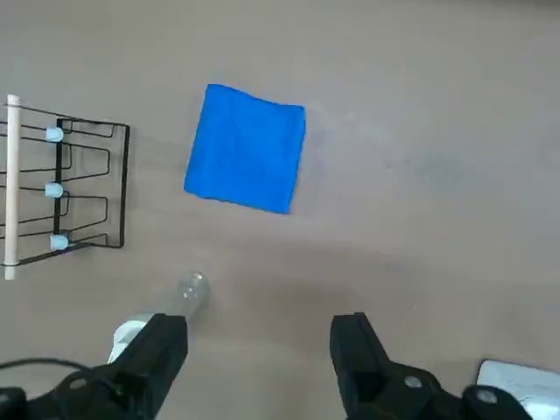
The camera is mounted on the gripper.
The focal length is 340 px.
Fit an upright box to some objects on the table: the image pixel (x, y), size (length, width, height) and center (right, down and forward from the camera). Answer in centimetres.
1. blue cloth: [246, 150], [18.7, 18.4, 2.1], [-5.6, -10.0, 58.5] cm

